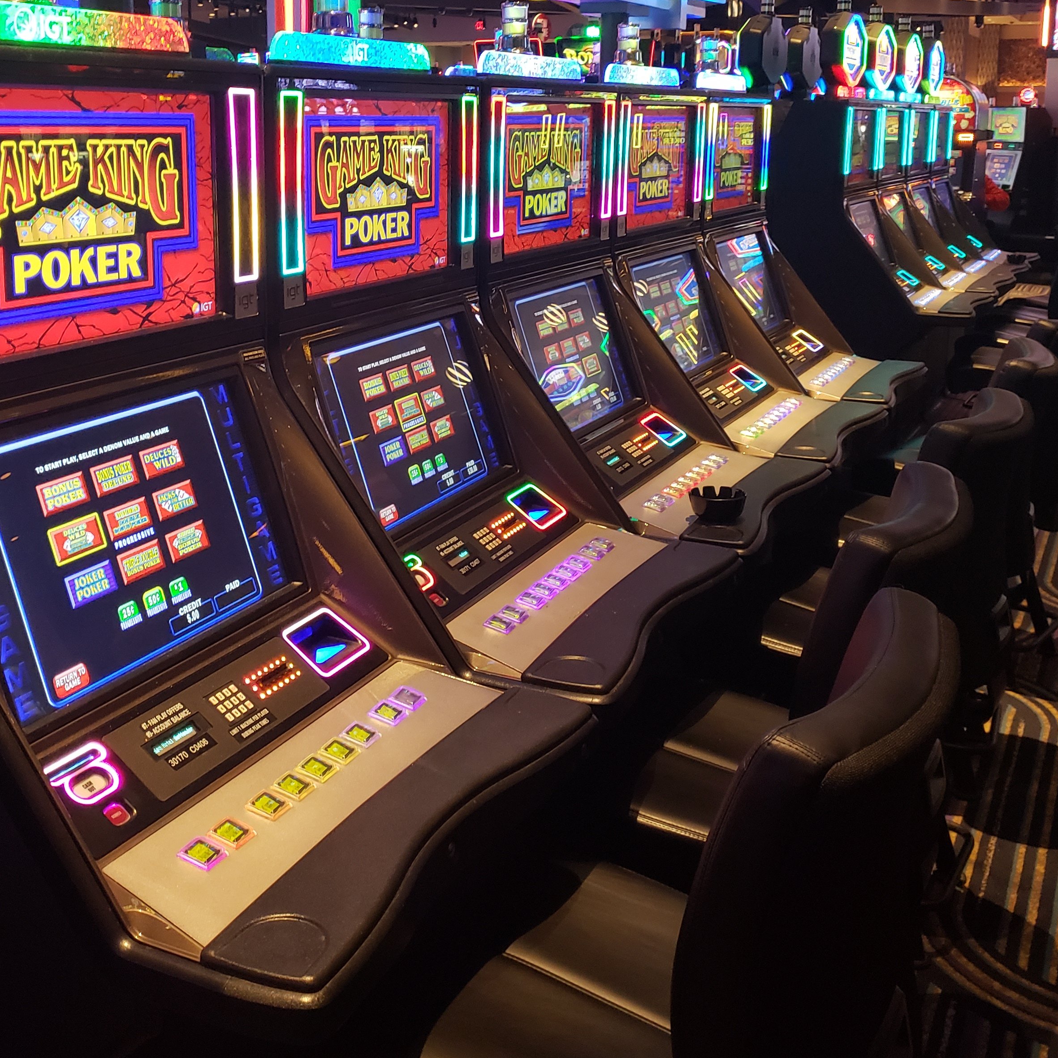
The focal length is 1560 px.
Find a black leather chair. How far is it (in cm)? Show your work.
Position in the image: (821, 654)
Edges: (633, 860), (958, 484)
Apparent span = √((958 - 633)² + (860 - 484)²) = 497 px
Real span ≈ 70.8 cm
Depth = focal length × real span / apparent span = 1560 × 70.8 / 497 = 222.2 cm
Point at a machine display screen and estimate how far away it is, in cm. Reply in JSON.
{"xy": [109, 537], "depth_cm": 195.2}
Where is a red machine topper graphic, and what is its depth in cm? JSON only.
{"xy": [56, 217], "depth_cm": 187.9}
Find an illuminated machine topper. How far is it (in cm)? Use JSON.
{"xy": [24, 22], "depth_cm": 184.9}
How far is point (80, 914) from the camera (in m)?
1.590
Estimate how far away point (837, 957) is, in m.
1.508
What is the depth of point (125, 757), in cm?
180.4
